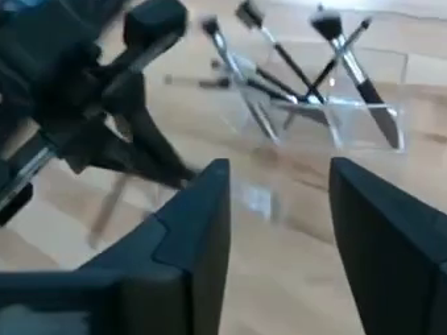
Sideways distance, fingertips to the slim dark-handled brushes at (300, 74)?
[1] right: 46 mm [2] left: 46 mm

1

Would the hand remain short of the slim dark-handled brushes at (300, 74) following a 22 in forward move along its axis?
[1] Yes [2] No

2

